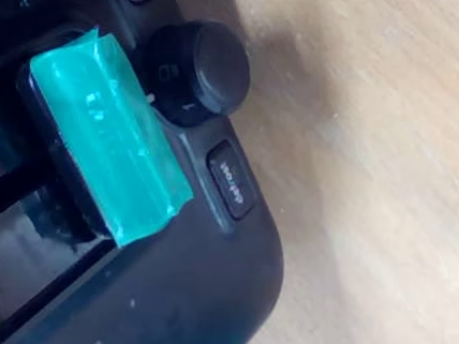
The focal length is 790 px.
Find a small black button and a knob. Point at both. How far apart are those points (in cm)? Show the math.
Small black button: at (225, 163), depth ≈ 30.8 cm
Knob: at (197, 72), depth ≈ 27.4 cm
Offset across the image ≈ 3.2 cm
Depth offset = 30.8 - 27.4 = 3.4 cm
Straight-line distance = √(offset across the image² + depth offset²) = √(3.2² + 3.4²) = 4.7 cm
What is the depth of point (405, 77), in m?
0.305
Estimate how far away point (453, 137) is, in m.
0.306
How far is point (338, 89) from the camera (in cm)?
32.2
